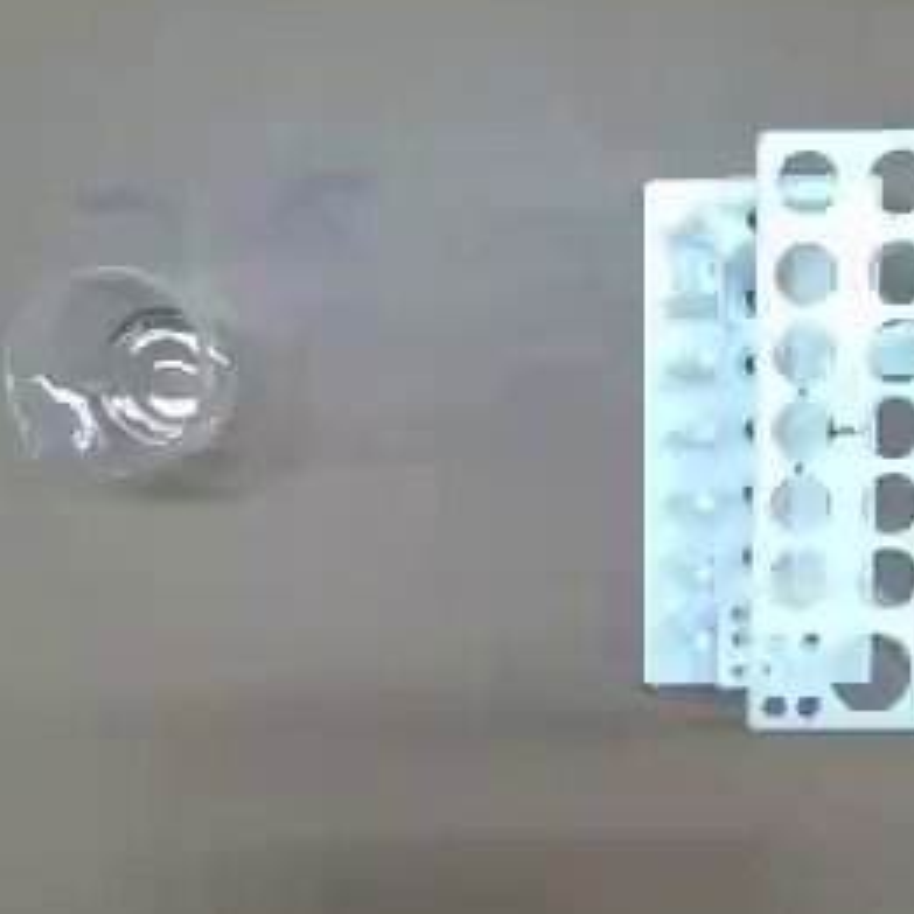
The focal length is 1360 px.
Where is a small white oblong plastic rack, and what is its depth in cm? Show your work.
Location: (849, 204)
Endpoints: (844, 731), (854, 136)
Span in the image = √((854 - 844)² + (731 - 136)²) = 595 px
True span ≈ 21.9 cm
Depth = focal length × true span / span in the image = 1360 × 21.9 / 595 = 50.1 cm
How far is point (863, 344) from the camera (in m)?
0.493
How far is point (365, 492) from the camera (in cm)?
60.0
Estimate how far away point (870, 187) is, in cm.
48.6
